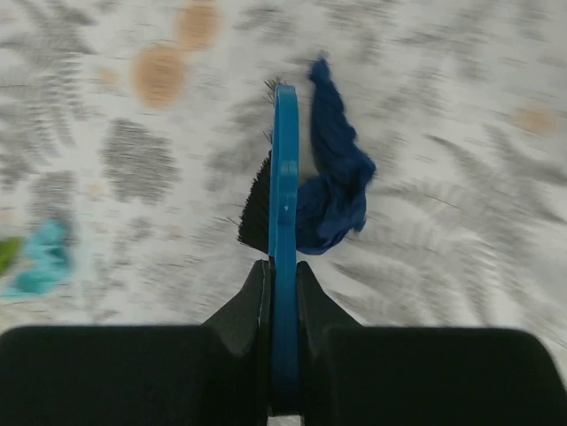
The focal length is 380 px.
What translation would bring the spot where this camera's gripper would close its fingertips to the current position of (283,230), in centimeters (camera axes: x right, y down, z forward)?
(-0.1, -1.5, -2.2)

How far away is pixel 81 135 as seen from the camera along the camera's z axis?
0.272 m

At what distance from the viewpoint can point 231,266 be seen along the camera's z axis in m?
0.247

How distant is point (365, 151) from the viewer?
0.679 feet

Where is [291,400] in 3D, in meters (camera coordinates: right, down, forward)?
(0.002, 0.049, 0.098)

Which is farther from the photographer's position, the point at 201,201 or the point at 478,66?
the point at 201,201

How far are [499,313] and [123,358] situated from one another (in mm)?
211

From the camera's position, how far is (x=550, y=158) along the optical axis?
0.583ft

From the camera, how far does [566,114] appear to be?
17.3cm

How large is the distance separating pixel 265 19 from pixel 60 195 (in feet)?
0.649

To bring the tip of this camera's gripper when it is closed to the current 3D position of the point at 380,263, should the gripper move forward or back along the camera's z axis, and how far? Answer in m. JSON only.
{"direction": "forward", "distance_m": 0.064}

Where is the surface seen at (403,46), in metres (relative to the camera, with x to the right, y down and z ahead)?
(0.061, -0.085, 0.192)

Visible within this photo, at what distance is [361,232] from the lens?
0.214m

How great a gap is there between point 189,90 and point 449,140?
0.509 ft

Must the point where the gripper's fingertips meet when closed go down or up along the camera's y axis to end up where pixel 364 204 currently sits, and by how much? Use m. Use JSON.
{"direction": "up", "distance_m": 0.025}

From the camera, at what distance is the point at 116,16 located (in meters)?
0.248

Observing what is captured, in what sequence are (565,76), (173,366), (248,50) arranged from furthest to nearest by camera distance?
(248,50), (565,76), (173,366)

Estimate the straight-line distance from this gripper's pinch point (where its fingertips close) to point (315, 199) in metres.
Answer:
0.063

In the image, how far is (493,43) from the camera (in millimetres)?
179

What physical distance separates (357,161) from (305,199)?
0.113 ft

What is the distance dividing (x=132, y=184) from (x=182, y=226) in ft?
0.154

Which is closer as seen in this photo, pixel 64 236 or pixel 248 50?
pixel 248 50

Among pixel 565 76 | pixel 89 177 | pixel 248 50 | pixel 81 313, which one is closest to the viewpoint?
pixel 565 76

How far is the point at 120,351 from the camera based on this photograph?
0.111 feet

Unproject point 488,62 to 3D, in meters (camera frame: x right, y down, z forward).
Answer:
(0.099, -0.072, 0.181)

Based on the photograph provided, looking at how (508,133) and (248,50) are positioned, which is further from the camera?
(248,50)

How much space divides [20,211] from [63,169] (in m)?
0.060
